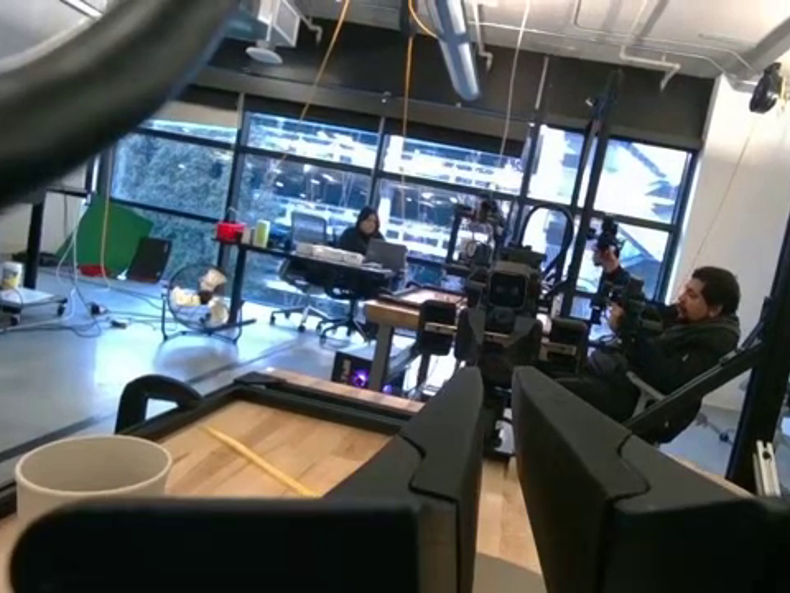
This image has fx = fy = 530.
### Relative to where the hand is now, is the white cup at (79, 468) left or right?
Left for the white cup at (79, 468).

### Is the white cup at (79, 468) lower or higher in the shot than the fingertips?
In the shot, the white cup at (79, 468) appears lower than the fingertips.

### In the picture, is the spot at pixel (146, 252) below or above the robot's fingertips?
The spot at pixel (146, 252) appears above the robot's fingertips in the picture.

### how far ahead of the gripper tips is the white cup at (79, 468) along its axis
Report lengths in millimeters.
It's 200 mm.

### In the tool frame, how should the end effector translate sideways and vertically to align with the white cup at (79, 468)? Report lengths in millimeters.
It's 263 mm to the left and 173 mm down in the gripper's frame.

